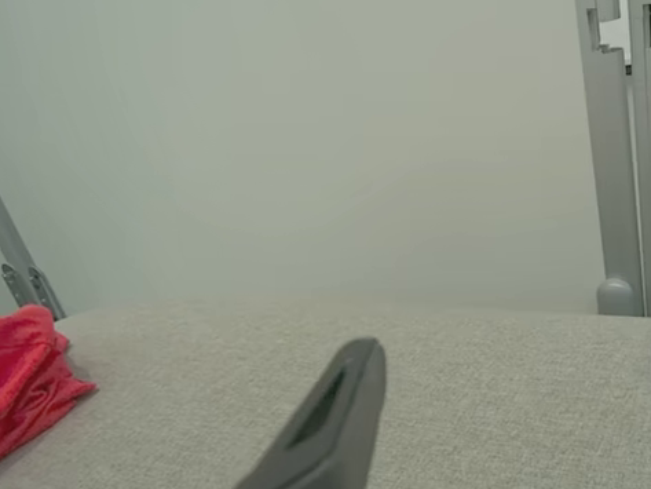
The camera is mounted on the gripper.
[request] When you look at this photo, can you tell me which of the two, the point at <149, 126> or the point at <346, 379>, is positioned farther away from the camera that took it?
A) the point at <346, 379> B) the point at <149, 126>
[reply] B) the point at <149, 126>
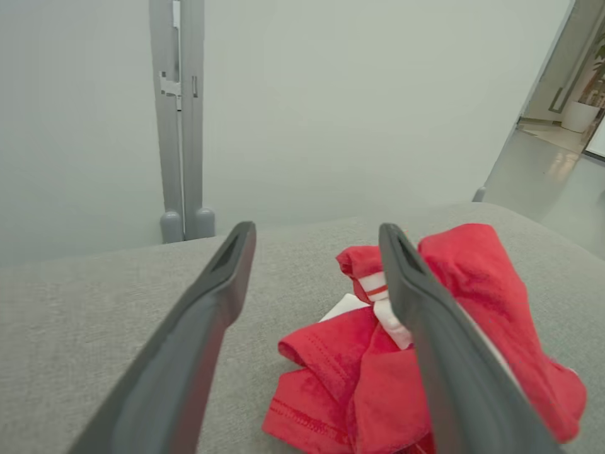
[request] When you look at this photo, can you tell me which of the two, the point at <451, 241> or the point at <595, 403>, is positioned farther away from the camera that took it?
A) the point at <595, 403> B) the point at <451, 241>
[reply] A) the point at <595, 403>
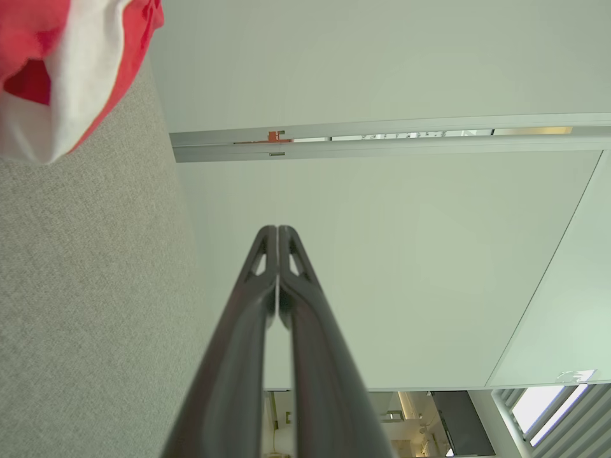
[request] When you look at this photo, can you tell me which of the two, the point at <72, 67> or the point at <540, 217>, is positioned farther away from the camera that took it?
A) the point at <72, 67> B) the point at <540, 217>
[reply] B) the point at <540, 217>
